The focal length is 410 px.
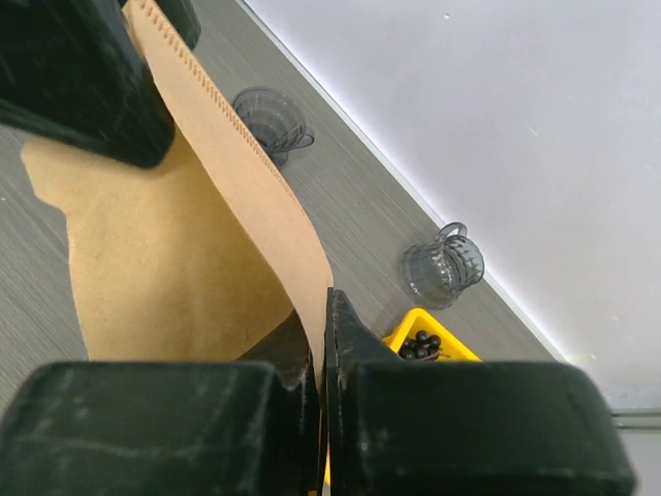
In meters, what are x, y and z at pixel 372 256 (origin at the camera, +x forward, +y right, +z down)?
(0.630, 0.062, 0.014)

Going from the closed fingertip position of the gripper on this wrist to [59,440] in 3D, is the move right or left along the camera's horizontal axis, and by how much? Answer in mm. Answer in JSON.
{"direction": "left", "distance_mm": 18}

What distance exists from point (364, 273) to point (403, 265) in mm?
69

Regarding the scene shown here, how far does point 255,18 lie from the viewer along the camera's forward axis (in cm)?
72.3

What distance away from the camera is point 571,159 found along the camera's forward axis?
54.7 cm

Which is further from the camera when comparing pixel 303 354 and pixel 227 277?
pixel 227 277

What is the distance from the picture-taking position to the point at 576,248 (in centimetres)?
61.2

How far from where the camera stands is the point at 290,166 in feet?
2.068

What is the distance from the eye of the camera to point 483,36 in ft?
1.738

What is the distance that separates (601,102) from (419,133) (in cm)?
25.9

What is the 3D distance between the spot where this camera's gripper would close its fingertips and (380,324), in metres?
0.457

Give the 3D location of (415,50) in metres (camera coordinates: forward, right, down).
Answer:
(0.596, 0.124, -0.293)

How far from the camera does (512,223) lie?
0.657 metres

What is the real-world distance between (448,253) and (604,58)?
0.298 m

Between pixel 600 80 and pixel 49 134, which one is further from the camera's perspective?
pixel 600 80

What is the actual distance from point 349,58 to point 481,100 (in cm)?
23.5

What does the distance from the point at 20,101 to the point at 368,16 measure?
639 millimetres

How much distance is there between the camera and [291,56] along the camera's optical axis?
0.724 metres

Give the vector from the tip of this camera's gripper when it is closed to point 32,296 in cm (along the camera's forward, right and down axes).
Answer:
(27.5, -31.5, 3.3)

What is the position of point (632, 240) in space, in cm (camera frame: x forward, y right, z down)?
(55.5, 41.7, -1.0)

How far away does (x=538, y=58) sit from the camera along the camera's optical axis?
50.4cm

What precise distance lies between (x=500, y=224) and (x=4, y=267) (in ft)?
2.223

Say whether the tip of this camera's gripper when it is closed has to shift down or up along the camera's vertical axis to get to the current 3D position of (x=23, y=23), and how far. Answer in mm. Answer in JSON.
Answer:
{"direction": "up", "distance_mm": 55}

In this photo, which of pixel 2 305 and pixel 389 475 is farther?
pixel 2 305

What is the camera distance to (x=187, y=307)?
0.127 m

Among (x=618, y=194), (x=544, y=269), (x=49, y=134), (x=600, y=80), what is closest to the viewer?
(x=49, y=134)

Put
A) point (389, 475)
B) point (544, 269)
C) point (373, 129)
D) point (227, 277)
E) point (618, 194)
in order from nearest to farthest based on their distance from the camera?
point (389, 475) < point (227, 277) < point (618, 194) < point (544, 269) < point (373, 129)
